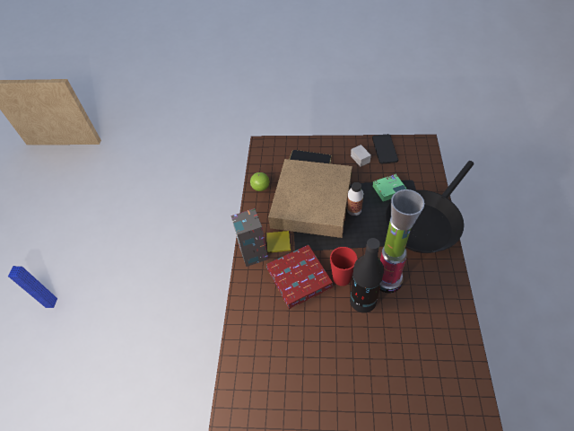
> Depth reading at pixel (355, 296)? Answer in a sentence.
Its depth is about 1.16 m.
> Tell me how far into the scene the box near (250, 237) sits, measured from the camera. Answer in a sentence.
That's 1.22 m.
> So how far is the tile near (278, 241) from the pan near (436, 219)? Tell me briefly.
Roughly 0.51 m in a straight line.
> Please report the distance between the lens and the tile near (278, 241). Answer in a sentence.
I'd estimate 1.37 m.
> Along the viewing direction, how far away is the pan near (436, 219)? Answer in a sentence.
Its depth is about 1.38 m.
